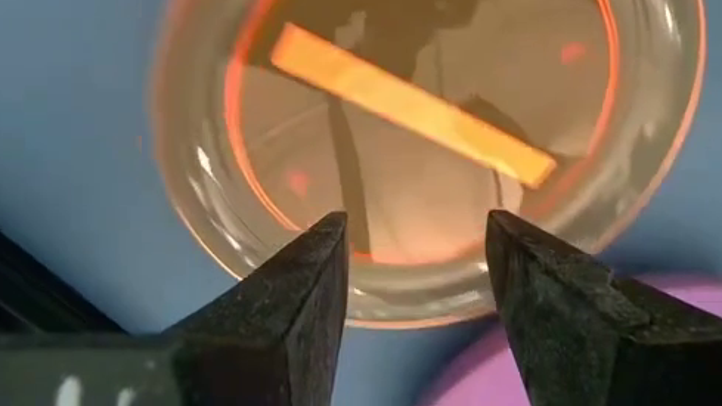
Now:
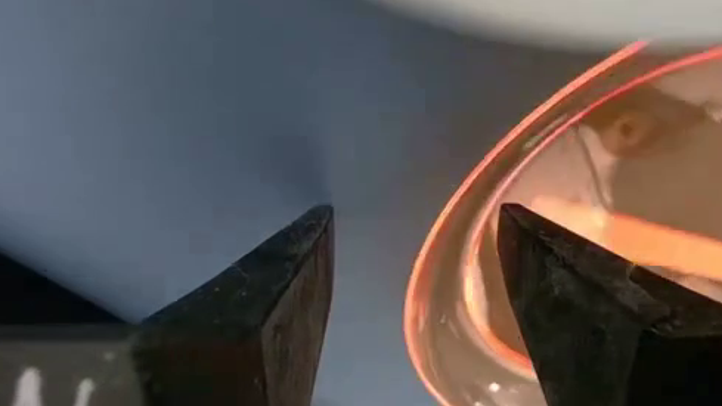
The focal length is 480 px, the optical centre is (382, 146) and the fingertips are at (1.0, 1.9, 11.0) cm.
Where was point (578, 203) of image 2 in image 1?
[326, 40]
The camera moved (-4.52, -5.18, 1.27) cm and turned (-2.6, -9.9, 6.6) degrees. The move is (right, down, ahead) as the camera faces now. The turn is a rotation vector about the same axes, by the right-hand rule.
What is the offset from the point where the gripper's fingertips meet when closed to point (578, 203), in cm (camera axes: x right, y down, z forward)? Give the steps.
In image 1: (326, 40)
Lens distortion: small
Corrected for the turn = (326, 40) rotated by (2.6, 9.9, -6.6) degrees = (396, 20)
Parallax in y = 20 - 203 = -183 px
Pixels from centre = 20 - 146 = -126 px
Depth = (focal length * move down - pixels from centre * move ahead) / parallax = (480 * (-5.18) - (-126) * 1.27) / (-183) = (-2486.4 - (-160.02)) / (-183) = -2326.38 / (-183) = 12.7 cm
Right of the camera = (x - centre x) * depth / focal length = (578 - 382) * 12.7 / 480 = 5.2 cm
Down from the camera = (y - centre y) * depth / focal length = (203 - 146) * 12.7 / 480 = 1.5 cm
Offset = (right, down, depth) - fingertips = (5.2, 1.5, 12.7) - (1.0, 1.9, 11.0) = (4.2, -0.4, 1.7) cm
If I closed now, would that point be between the fingertips? no
